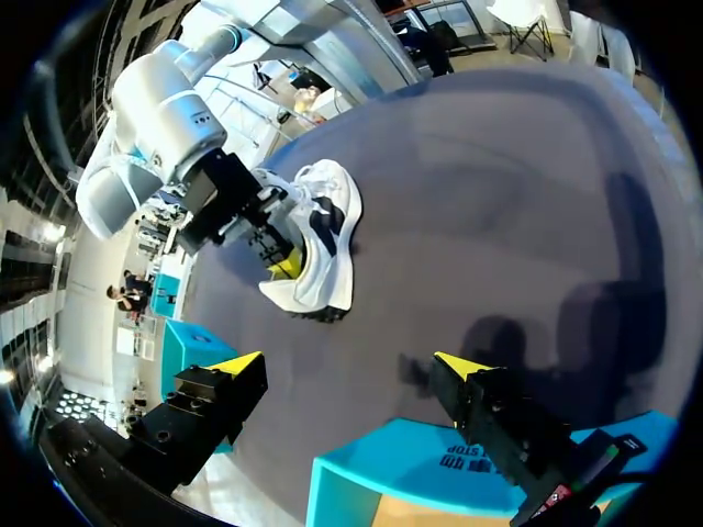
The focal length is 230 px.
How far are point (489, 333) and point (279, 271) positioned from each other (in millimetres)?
264

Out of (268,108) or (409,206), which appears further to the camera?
(268,108)

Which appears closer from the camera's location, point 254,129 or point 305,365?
point 305,365

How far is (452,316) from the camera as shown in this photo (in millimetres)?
242

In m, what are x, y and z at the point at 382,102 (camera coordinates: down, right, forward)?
(-0.391, 0.078, 0.442)

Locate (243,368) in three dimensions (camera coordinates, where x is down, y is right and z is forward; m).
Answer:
(0.040, -0.043, 0.080)

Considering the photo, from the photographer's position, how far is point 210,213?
0.190 metres

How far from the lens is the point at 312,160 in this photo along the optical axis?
1.740 ft

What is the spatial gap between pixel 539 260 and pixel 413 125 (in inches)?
12.64

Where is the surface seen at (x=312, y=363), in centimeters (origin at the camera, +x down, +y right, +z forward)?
(15.0, -5.9, 34.2)

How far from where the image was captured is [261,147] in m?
2.785

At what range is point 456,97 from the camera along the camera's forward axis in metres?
0.320

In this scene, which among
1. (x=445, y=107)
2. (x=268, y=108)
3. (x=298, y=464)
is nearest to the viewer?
(x=298, y=464)

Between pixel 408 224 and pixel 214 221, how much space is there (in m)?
0.244

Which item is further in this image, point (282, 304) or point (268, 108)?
point (268, 108)

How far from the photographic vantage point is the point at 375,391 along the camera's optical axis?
26.8 cm

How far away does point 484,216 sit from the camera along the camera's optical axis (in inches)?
9.76

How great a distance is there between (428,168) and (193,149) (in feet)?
1.037

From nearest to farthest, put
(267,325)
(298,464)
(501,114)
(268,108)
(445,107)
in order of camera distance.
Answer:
(501,114), (298,464), (445,107), (267,325), (268,108)

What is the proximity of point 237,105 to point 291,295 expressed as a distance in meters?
3.588

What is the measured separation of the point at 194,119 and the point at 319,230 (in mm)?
215

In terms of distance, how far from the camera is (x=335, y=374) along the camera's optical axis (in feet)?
1.021

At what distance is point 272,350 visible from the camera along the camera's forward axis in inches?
16.09
